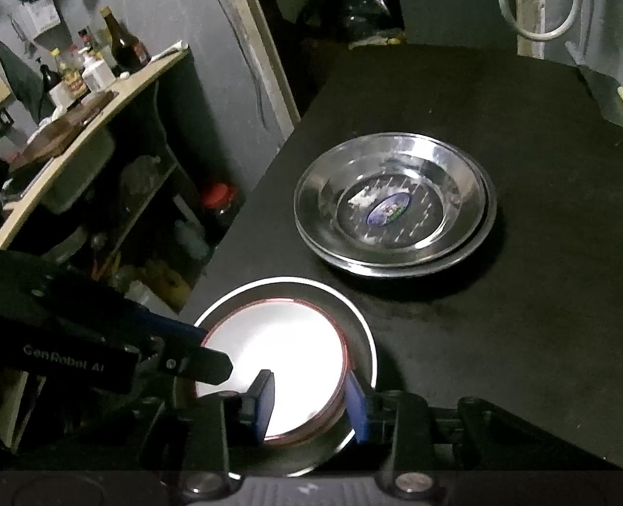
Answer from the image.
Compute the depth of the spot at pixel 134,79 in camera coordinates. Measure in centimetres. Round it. 92
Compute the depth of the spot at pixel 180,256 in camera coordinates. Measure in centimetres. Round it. 139
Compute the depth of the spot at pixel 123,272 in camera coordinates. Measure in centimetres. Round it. 113
